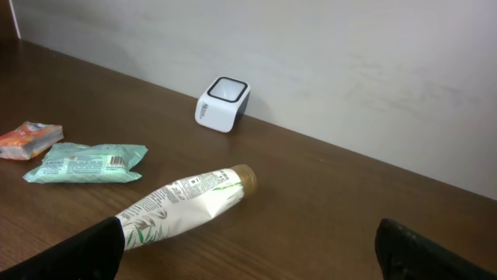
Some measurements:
The fingertips would draw level with the tube near x=182, y=204 after a forward move of 162mm.
To grasp the tube near x=182, y=204, the jaws have to slide left.
